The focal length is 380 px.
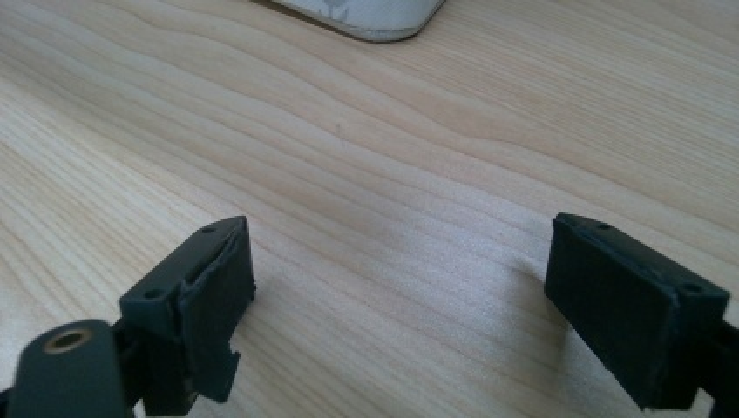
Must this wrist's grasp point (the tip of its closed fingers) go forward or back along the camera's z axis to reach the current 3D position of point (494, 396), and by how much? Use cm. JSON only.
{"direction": "back", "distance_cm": 2.2}

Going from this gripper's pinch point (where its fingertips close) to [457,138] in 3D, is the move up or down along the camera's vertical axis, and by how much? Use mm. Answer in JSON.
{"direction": "up", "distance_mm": 30}

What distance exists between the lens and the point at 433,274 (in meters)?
0.105

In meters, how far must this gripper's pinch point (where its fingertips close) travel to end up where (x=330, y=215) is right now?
0.021

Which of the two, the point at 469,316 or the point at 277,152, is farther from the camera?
the point at 277,152

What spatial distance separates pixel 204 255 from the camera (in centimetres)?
6.9

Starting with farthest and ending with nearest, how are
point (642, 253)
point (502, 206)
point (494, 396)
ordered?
1. point (502, 206)
2. point (494, 396)
3. point (642, 253)

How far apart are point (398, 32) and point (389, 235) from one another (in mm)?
83

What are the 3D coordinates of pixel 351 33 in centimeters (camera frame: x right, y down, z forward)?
(-0.7, -6.9, 14.9)

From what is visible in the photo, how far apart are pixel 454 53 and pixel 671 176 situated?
8.6 centimetres

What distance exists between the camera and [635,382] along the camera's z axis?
65mm

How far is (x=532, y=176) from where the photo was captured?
12.0 centimetres

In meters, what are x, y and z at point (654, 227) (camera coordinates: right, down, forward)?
(0.085, 0.006, 0.112)

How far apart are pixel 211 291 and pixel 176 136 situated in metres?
0.080

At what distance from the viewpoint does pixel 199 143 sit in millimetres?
126

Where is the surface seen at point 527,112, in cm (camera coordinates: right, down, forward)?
(5.6, -3.4, 13.2)

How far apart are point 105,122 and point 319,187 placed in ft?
0.263

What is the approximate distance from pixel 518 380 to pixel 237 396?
68 mm

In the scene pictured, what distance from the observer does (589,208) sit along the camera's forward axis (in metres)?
0.115

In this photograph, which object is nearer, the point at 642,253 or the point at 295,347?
the point at 642,253

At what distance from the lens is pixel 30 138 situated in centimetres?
12.7

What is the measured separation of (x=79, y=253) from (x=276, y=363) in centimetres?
6.6

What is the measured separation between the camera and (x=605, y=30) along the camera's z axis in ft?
0.501

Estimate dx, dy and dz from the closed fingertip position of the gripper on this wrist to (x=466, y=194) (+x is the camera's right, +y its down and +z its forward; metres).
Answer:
(0.021, -0.011, 0.004)

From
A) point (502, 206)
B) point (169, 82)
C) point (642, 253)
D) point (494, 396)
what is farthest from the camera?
point (169, 82)

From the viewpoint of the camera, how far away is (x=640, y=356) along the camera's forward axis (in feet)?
0.207
